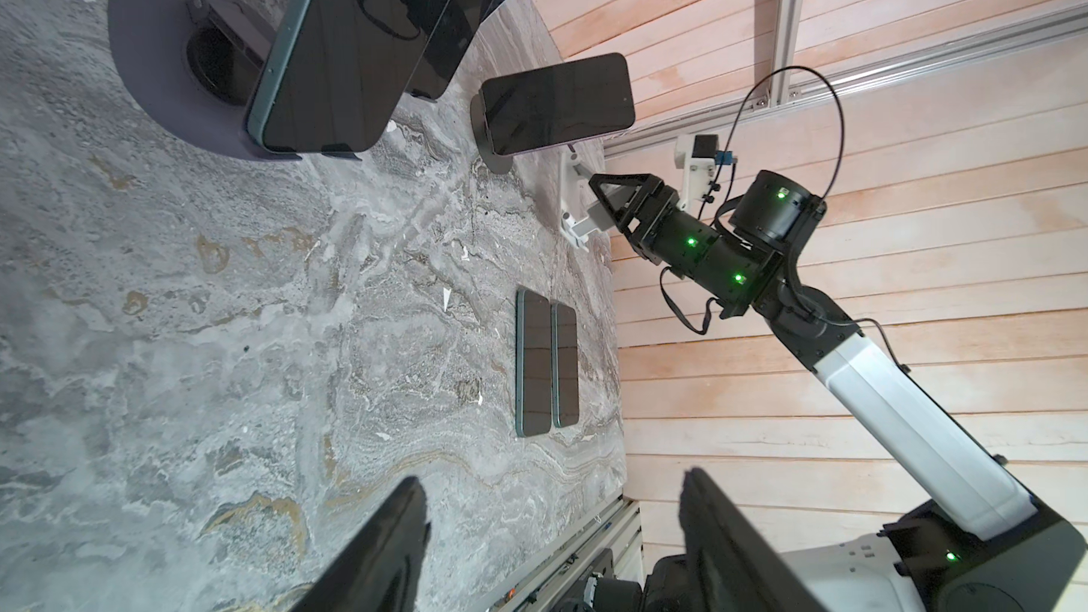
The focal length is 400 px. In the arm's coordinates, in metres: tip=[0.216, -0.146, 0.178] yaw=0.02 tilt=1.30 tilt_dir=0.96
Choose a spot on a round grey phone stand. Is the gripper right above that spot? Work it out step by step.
Round grey phone stand: pixel (190, 39)
Spot straight below the gripper: (157, 487)
Error right in the picture ≈ -0.048 m, after correcting for the viewing angle (in raw pixels, the point is right of the landing spot)
Error up in the picture ≈ 0.177 m
Picture right, in the arm's axes = (cos(yaw), sin(yaw)) = (cos(0.02), sin(0.02)) = (1.000, 0.020)
Picture up, in the arm's axes = (-sin(yaw), cos(yaw)) = (-0.020, 1.000)
Move = error right * picture right + error up * picture up = -0.048 * (1.000, 0.020) + 0.177 * (-0.020, 1.000) = (-0.052, 0.176) m
New position = tip + move = (0.216, -0.146) + (-0.052, 0.176) = (0.164, 0.030) m
Length of the move = sqrt((-0.052)^2 + 0.176^2) = 0.184 m
Lined up (within 0.02 m)? 0.184 >= 0.02, so no
